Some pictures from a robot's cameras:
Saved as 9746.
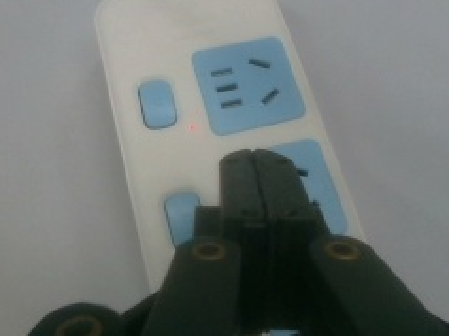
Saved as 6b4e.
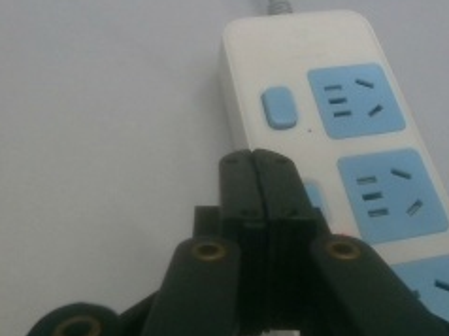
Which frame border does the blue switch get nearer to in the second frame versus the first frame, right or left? right
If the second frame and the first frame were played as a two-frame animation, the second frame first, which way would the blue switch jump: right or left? left
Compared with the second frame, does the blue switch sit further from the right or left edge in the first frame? right
